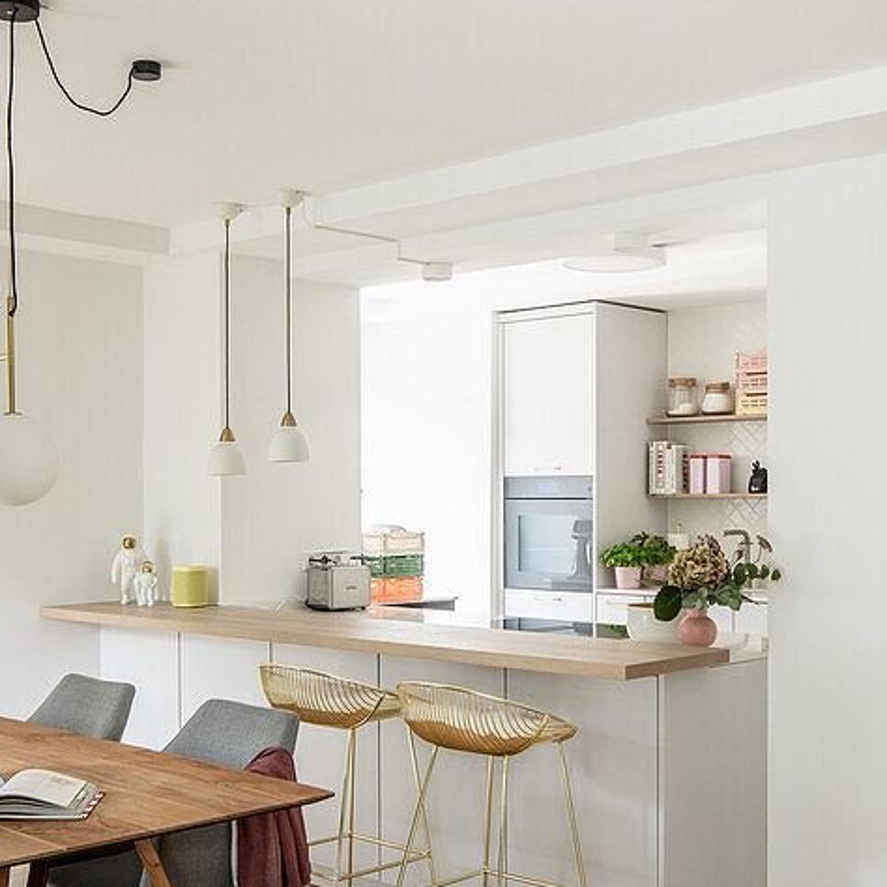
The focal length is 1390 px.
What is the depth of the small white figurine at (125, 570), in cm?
568.2
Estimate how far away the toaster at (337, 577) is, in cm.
571.9
